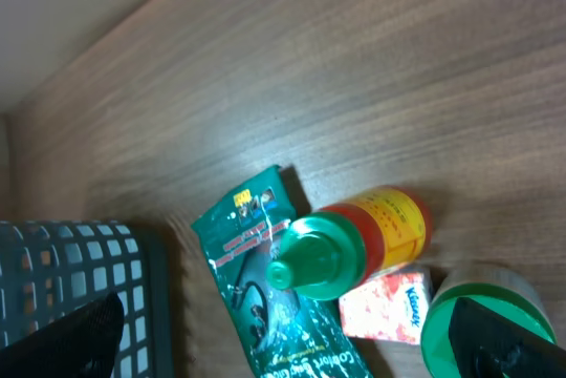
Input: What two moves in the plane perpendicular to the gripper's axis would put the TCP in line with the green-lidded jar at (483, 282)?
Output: right: 11.4 cm, then down: 6.0 cm
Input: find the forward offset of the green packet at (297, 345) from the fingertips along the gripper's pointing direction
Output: 15.7 cm
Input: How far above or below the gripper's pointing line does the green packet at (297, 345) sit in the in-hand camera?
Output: down: 19.6 cm
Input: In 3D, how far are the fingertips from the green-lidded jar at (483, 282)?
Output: 15.4 cm
